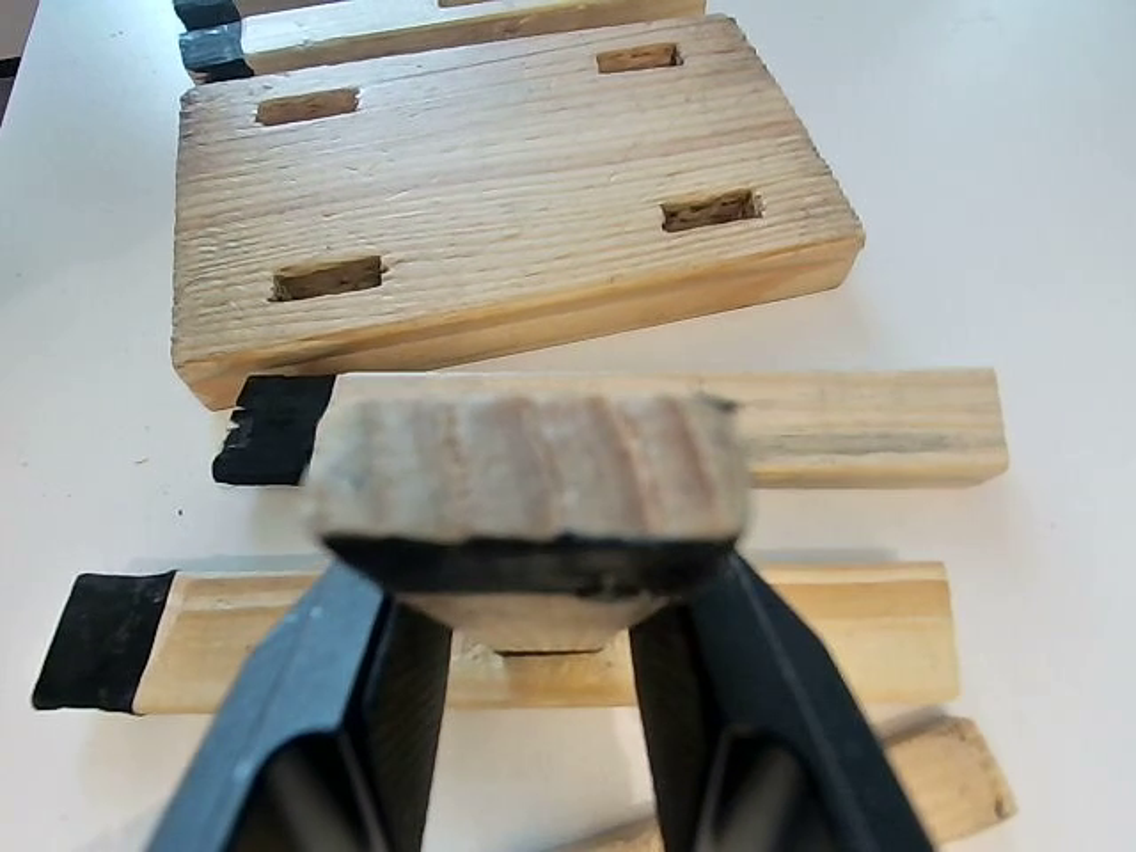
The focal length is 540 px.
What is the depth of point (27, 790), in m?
0.133
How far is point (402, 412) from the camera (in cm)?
5.6
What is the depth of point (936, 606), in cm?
13.4
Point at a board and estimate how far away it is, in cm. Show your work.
Position in the image: (439, 208)
Edge pixels: (175, 254), (806, 134)
Apparent size = √((806 − 175)² + (254 − 134)²) = 642 px
Actual size ≈ 21.3 cm
Distance = focal length × actual size / apparent size = 540 × 21.3 / 642 = 17.9 cm
